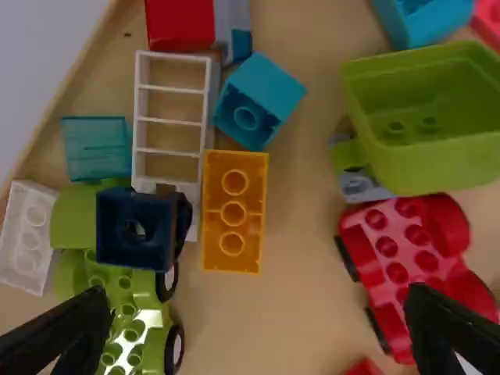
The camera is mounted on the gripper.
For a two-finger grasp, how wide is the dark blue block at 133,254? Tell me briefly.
It's about 4.0cm across.
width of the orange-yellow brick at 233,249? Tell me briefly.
3.3cm
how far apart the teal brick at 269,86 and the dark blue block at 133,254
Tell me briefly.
Somewhere around 10.1cm.
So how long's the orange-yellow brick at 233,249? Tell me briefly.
Best guess, 6.3cm.
